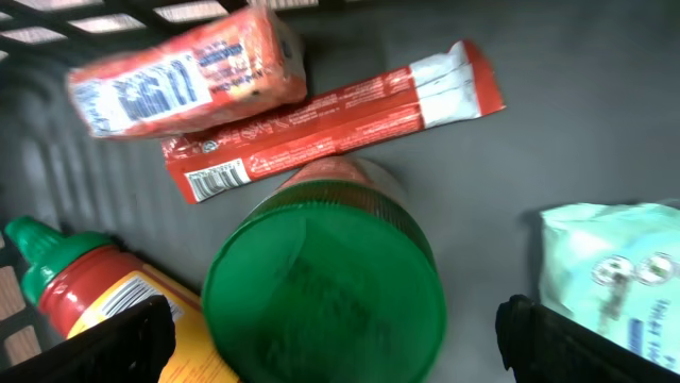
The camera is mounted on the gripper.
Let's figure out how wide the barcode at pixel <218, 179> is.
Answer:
0.013 meters
